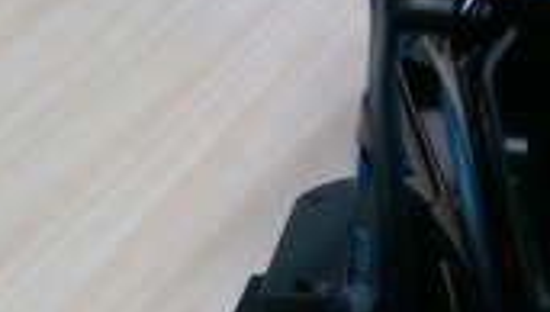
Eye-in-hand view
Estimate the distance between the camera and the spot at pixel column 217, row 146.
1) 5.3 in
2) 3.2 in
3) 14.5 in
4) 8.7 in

4

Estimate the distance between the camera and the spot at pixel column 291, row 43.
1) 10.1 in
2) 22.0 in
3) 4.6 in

1

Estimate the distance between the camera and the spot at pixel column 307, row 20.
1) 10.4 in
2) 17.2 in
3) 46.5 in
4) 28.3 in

1

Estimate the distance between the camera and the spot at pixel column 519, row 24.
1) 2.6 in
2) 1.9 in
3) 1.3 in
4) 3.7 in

1

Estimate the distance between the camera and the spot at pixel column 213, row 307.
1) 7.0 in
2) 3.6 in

1

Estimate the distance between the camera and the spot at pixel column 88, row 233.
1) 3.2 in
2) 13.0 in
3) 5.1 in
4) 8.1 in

4

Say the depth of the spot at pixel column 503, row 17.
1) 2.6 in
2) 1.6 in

1

